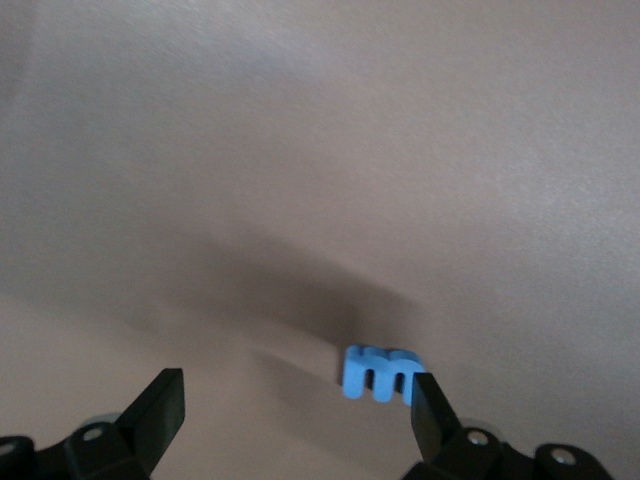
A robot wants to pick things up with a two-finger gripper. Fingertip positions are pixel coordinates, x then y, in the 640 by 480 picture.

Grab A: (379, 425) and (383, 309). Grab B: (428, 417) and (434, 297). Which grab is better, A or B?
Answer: A

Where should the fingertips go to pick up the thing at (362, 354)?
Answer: [[378, 410], [385, 327]]

